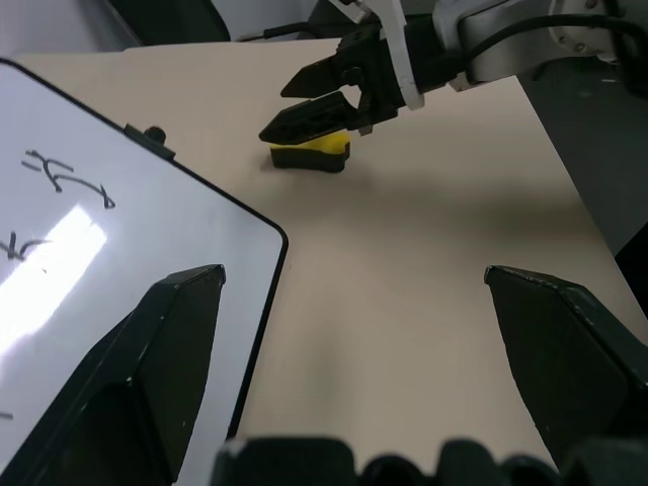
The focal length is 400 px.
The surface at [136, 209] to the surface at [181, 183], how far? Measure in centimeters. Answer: 4.0
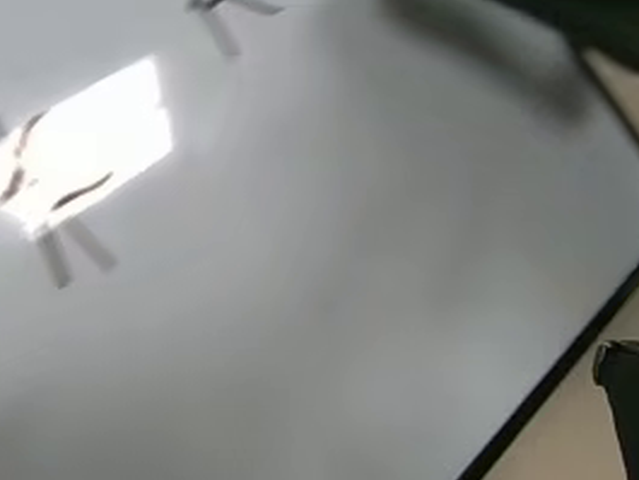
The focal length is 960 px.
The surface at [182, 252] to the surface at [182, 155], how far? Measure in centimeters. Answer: 2.2
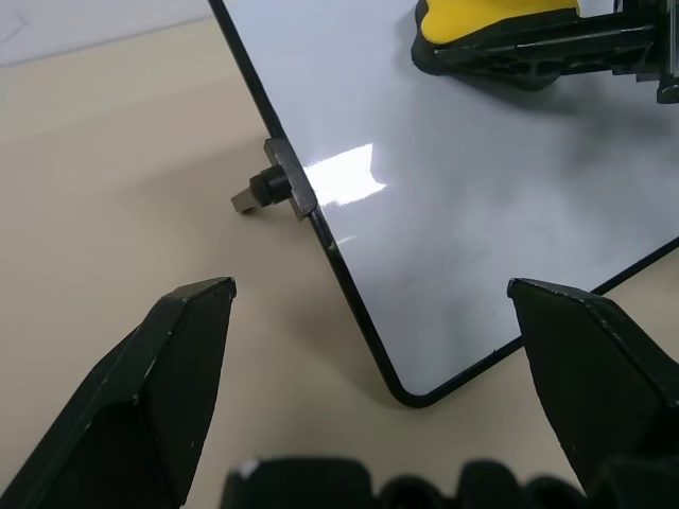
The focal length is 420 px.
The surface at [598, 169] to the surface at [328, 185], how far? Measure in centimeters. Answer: 11.9
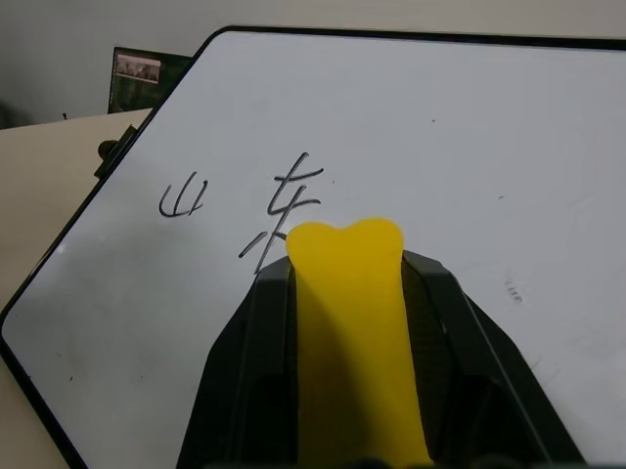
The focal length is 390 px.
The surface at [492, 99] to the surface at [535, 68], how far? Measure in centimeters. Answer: 1.5
